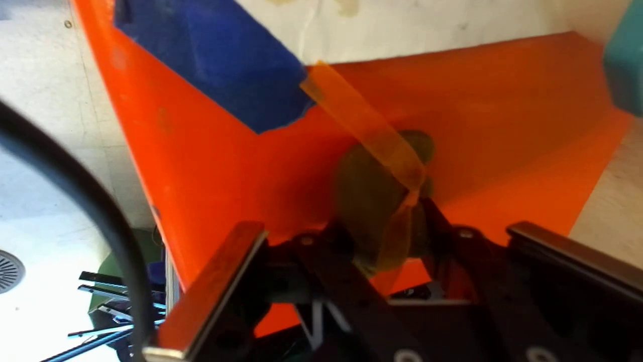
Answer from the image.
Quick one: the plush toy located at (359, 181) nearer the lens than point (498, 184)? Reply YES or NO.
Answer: YES
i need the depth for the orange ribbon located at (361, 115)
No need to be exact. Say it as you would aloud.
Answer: one hundred thirty-five millimetres
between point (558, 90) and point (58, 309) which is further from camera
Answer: point (58, 309)
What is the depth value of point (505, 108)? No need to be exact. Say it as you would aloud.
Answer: one hundred sixty-two millimetres
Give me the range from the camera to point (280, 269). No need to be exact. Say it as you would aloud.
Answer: one hundred twelve millimetres
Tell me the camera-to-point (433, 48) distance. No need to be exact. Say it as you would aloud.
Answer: one hundred thirty-two millimetres
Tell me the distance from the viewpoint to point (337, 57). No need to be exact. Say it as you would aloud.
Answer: one hundred twenty-three millimetres
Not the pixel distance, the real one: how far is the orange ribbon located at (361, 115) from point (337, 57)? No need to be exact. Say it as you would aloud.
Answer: twenty-three millimetres
